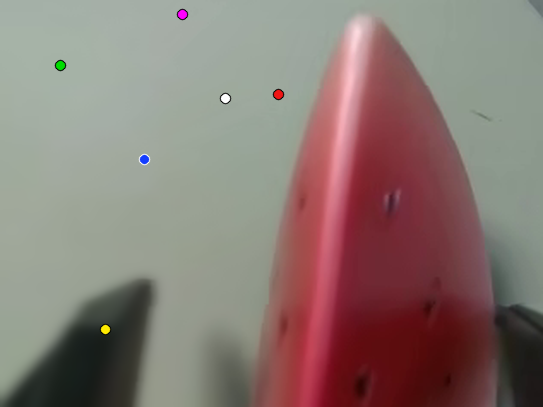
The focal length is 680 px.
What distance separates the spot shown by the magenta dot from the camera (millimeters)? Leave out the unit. 159
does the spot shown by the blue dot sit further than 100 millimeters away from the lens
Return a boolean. True
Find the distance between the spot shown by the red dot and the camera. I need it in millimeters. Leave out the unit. 152
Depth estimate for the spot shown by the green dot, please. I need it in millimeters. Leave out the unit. 164
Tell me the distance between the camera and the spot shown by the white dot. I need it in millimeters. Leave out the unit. 155
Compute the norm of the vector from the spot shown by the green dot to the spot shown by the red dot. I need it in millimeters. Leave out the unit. 53
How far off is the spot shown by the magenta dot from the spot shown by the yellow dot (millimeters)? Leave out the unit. 84
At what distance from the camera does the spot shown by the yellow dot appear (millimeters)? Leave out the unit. 103
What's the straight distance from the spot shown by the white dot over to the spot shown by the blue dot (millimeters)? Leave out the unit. 23
